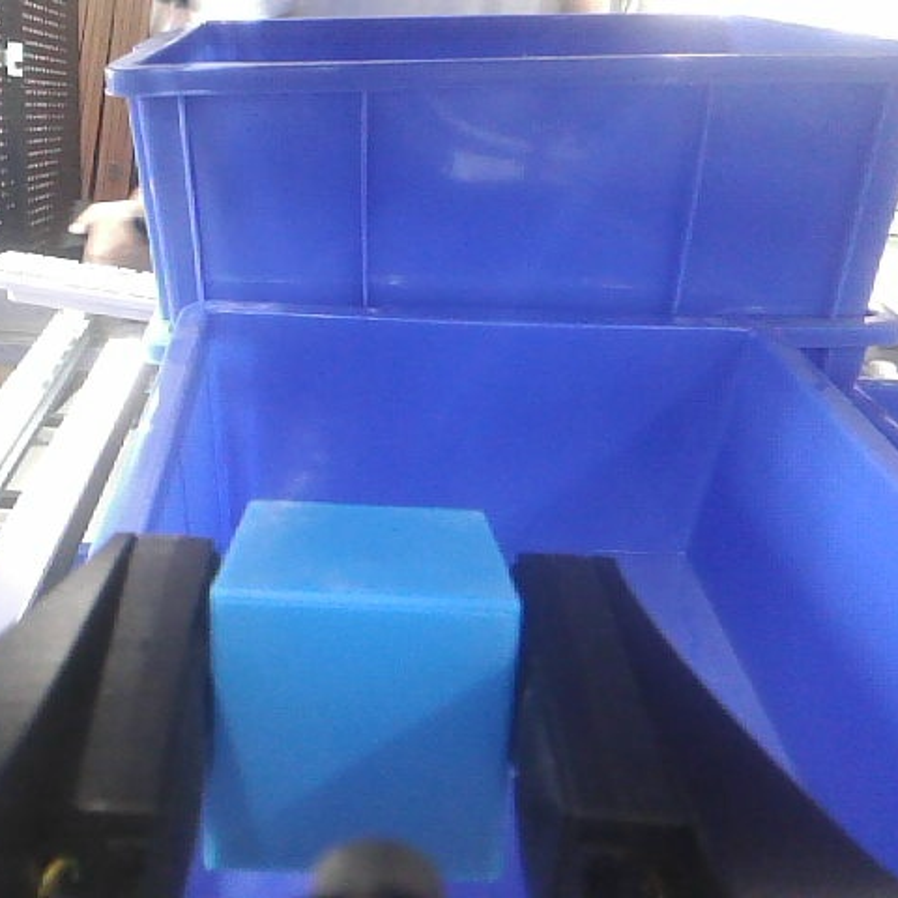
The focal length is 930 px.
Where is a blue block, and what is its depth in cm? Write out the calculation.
Position in the image: (365, 681)
Edge pixels: (355, 838), (371, 505)
Apparent size = √((371 − 355)² + (838 − 505)²) = 333 px
Real size ≈ 4.2 cm
Depth = focal length × real size ÷ apparent size = 930 × 4.2 ÷ 333 = 11.7 cm
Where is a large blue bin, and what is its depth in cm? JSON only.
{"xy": [812, 562], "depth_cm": 46.8}
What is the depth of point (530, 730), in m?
0.094
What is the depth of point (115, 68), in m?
0.489
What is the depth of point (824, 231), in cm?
54.7
